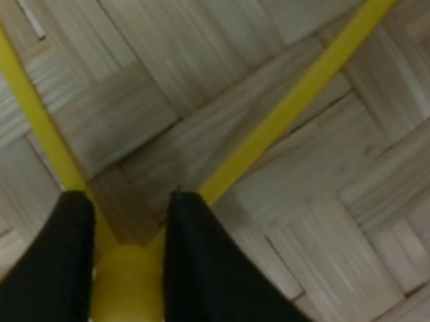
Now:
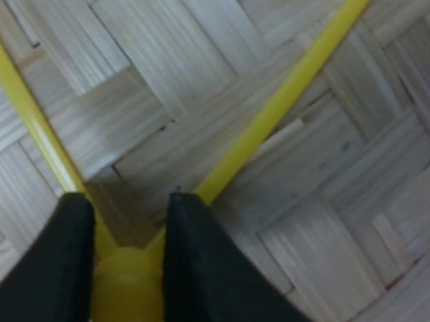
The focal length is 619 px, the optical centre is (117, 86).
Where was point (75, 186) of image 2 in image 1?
moved
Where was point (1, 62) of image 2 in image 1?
moved
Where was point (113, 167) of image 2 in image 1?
moved
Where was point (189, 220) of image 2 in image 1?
on the gripper
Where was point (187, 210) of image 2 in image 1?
on the gripper
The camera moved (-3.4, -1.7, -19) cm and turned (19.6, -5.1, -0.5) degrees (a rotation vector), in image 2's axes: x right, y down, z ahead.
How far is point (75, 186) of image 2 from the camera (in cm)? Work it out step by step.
In image 1: it moved, so can't triangulate
Estimated depth: about 12.8 cm
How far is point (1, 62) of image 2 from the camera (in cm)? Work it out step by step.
In image 1: it moved, so can't triangulate
Estimated depth: about 13.5 cm
